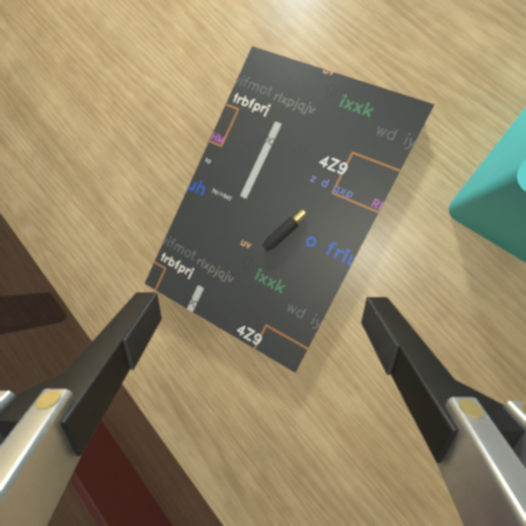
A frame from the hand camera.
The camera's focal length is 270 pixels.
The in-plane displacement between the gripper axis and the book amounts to 1.0 cm right and 3.1 cm up.
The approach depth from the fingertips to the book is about 15.1 cm.
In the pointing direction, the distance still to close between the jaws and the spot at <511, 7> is 18.9 cm.
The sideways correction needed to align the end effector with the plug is 1.6 cm right.
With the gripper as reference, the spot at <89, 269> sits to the left.
